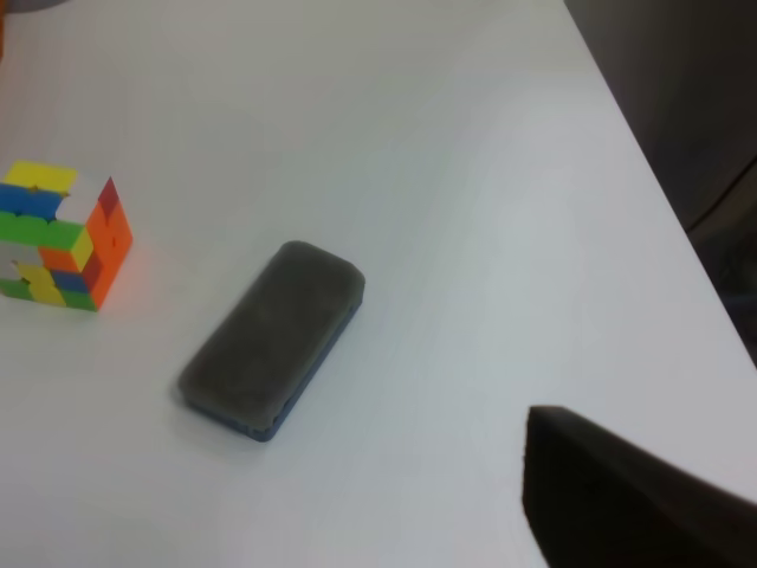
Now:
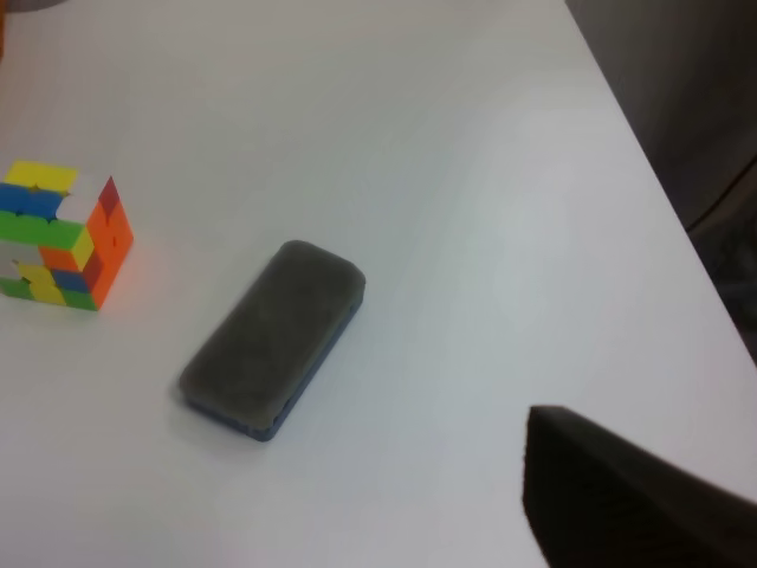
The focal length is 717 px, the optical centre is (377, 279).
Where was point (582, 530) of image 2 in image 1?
on the gripper
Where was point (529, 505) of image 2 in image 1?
on the gripper
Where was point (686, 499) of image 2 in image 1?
on the gripper
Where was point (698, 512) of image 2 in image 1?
on the gripper
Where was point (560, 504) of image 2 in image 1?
on the gripper
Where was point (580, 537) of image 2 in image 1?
on the gripper
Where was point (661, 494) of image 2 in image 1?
on the gripper
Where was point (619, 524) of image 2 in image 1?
on the gripper
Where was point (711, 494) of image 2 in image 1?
on the gripper
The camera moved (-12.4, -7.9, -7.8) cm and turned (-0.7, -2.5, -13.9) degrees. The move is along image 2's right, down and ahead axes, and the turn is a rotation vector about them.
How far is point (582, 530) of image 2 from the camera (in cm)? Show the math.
Same point in image 1: it moves with the camera, so can't triangulate
Depth by eye ≈ 10.0 cm
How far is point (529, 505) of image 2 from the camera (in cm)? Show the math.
Same point in image 1: it moves with the camera, so can't triangulate
Depth by eye ≈ 11.5 cm
